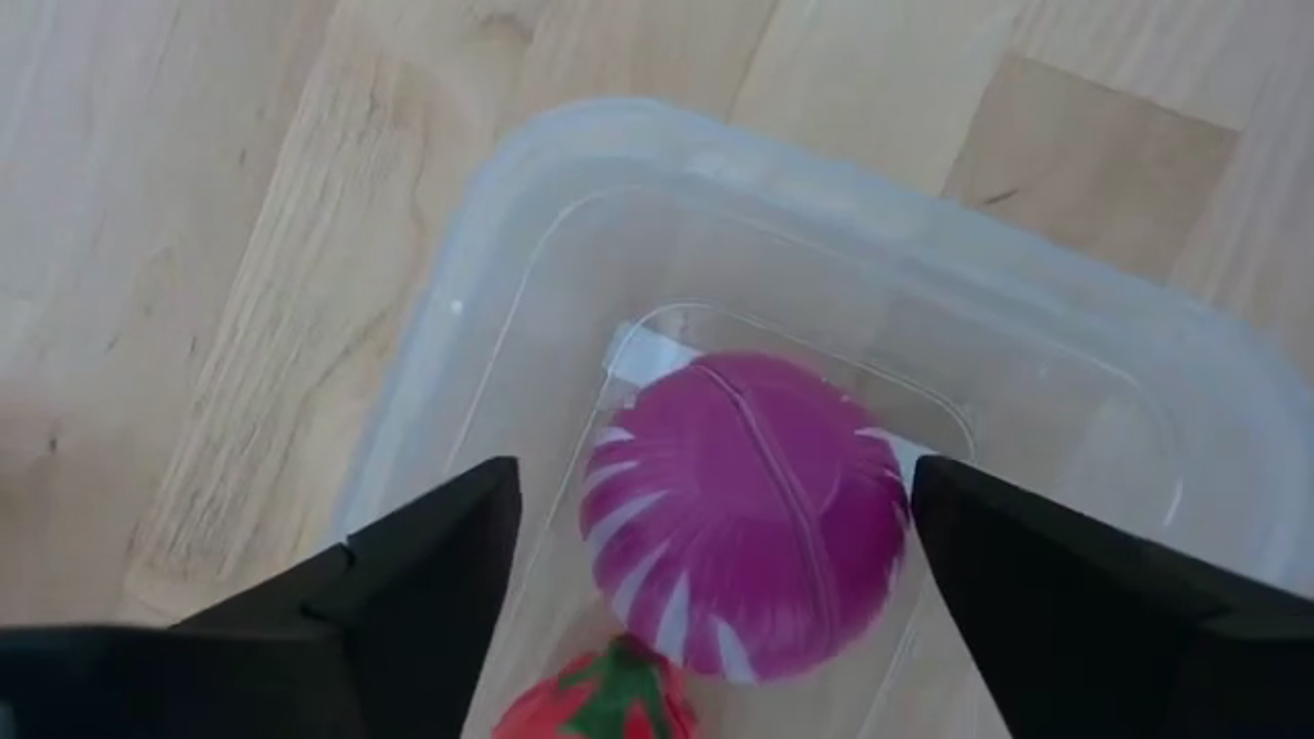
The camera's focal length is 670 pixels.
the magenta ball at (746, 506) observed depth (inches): 3.6
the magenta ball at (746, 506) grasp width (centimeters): 4.7
